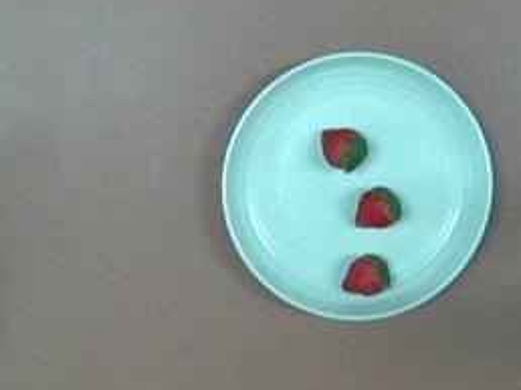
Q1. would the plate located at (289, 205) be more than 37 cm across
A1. No.

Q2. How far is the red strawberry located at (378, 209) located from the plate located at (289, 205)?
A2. Roughly 6.8 cm.

